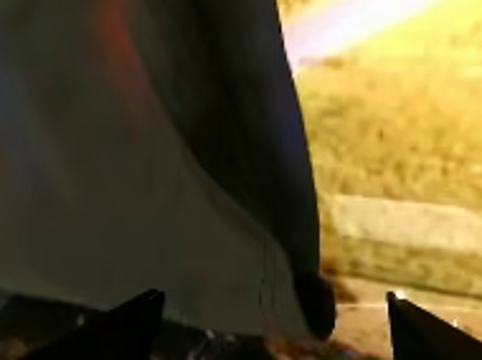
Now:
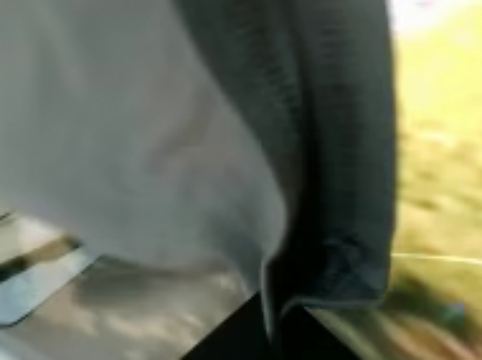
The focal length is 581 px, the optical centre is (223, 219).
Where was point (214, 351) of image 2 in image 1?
on the gripper
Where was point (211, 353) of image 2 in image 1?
on the gripper
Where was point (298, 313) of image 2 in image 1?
on the gripper
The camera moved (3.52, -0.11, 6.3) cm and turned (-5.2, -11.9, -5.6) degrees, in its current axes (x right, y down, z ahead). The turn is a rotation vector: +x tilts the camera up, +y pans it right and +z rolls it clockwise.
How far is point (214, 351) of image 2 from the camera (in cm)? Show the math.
In image 1: it moves with the camera, so can't triangulate
Estimated depth ≈ 12.2 cm
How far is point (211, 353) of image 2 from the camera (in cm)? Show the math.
In image 1: it moves with the camera, so can't triangulate
Estimated depth ≈ 12.1 cm
